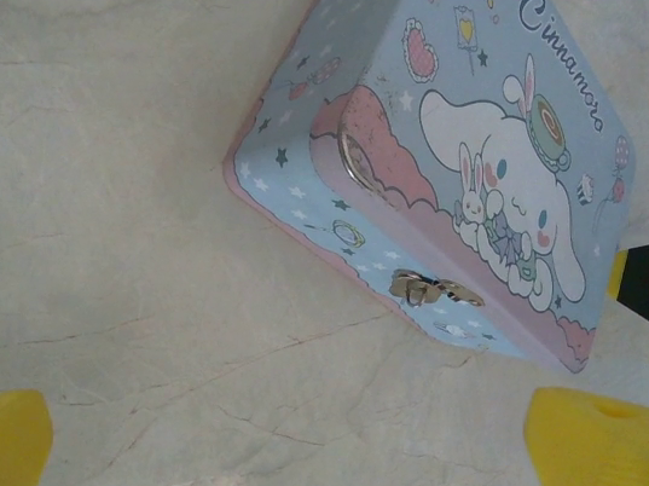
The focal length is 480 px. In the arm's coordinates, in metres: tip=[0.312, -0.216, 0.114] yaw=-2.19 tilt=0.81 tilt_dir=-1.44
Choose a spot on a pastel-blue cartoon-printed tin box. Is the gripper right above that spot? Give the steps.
Pastel-blue cartoon-printed tin box: at (433, 137)
Spot straight below the gripper: (124, 348)
Offset right in the image ≈ 0.071 m
Offset up in the image ≈ 0.069 m
Image right, in the arm's axes = (cos(yaw), sin(yaw)) = (cos(-2.19), sin(-2.19)) = (-0.580, -0.814)
Image up, in the arm's axes = (-sin(yaw), cos(yaw)) = (0.814, -0.580)
Move = offset right × image right + offset up × image up = 0.071 × (-0.580, -0.814) + 0.069 × (0.814, -0.580) = (0.015, -0.098) m
New position = tip + move = (0.312, -0.216) + (0.015, -0.098) = (0.327, -0.314) m
Distance to move = √(0.015² + (-0.098)²) = 0.099 m
Lined up (within 0.02 m)? 0.099 ≥ 0.02, so no
